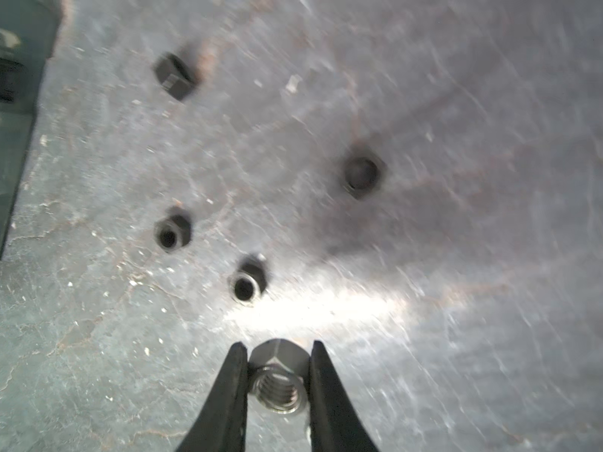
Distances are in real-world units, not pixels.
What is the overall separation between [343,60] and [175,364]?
22.4cm

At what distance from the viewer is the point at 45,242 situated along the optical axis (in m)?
0.199

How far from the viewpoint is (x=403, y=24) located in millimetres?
118

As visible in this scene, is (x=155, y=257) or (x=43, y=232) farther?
(x=43, y=232)

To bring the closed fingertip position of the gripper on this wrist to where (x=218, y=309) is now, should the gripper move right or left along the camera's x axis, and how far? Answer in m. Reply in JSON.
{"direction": "left", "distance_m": 0.048}

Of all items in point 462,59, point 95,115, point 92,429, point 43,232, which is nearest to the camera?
point 462,59

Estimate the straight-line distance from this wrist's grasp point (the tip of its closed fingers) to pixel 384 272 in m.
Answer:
0.076

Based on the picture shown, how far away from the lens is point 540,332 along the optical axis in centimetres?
13.4

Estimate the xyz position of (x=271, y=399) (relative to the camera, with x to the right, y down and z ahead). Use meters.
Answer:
(-0.011, 0.056, 0.090)

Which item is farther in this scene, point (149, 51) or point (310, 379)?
point (149, 51)

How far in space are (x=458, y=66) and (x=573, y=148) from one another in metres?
0.057

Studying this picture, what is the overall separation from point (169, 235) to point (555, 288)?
0.680 ft

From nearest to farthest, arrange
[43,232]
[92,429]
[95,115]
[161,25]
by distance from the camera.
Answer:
[161,25] < [95,115] < [43,232] < [92,429]

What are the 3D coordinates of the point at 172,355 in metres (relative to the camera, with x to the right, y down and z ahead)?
(-0.100, 0.094, 0.191)

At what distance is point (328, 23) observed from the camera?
4.87 inches

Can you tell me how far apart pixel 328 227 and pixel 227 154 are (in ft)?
0.237

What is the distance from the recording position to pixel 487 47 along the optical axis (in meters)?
0.114

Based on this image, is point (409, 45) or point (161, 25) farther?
point (161, 25)

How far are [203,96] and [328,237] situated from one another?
0.107 metres

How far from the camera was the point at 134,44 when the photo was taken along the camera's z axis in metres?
0.146

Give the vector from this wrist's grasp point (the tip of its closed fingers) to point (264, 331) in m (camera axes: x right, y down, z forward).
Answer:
(-0.015, 0.018, 0.072)

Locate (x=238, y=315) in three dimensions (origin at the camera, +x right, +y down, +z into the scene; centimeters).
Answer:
(-4.3, 5.6, 17.0)

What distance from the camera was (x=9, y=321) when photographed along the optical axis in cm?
23.3

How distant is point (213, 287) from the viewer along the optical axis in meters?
0.170

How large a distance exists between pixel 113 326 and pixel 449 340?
242mm

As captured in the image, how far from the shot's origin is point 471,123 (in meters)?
0.121

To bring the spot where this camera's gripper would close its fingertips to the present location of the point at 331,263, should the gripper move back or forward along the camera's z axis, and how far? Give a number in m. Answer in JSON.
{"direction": "forward", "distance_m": 0.053}
